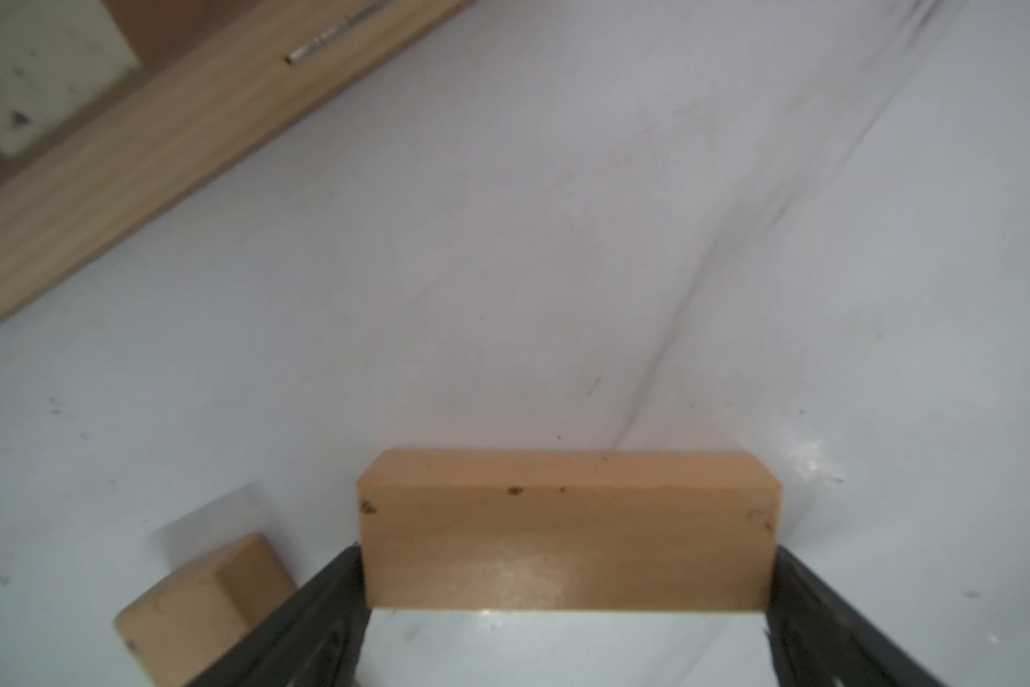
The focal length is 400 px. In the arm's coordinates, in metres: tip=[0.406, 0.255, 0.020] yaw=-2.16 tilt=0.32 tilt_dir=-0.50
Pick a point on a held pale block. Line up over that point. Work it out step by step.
Held pale block: pixel (566, 529)
Where the gripper would land: (563, 573)
Offset right in the picture ≈ 0.000 m
Offset up in the picture ≈ 0.019 m
Picture right, in the arm's axes = (cos(yaw), sin(yaw)) = (cos(-2.16), sin(-2.16)) = (-0.556, -0.831)
Picture up, in the arm's axes = (-sin(yaw), cos(yaw)) = (0.831, -0.556)
Move = offset right × picture right + offset up × picture up = 0.000 × (-0.556, -0.831) + 0.019 × (0.831, -0.556) = (0.016, -0.011) m
New position = tip + move = (0.406, 0.255) + (0.016, -0.011) = (0.422, 0.244) m
Length of the move = √(0.016² + (-0.011)²) = 0.019 m
Lined up before the move (within 0.02 m)? 0.019 < 0.02, so yes
